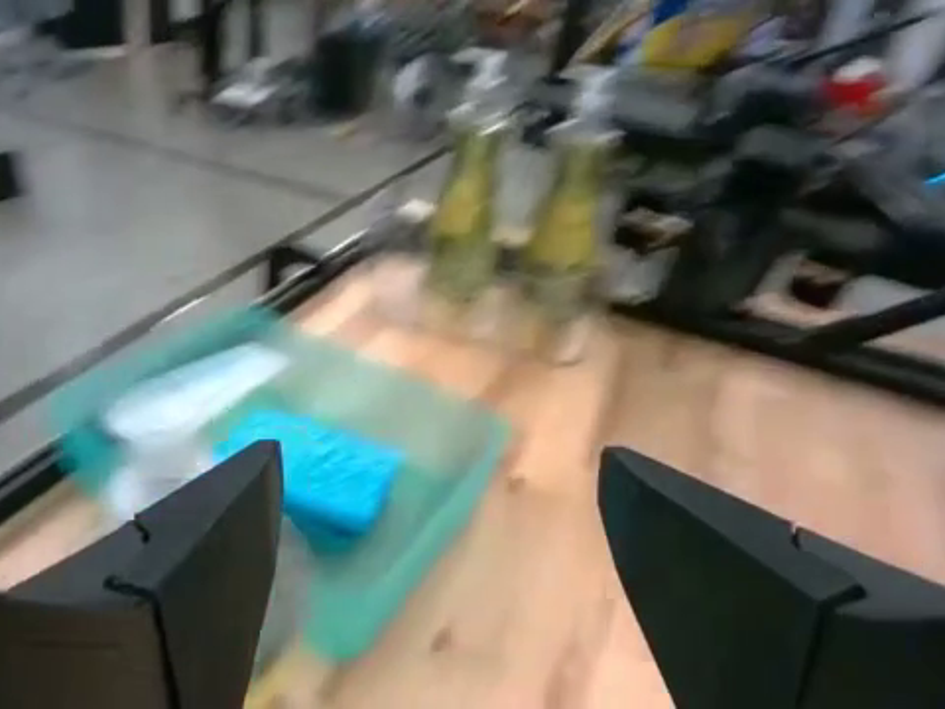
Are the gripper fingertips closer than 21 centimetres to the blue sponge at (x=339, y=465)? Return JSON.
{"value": false}

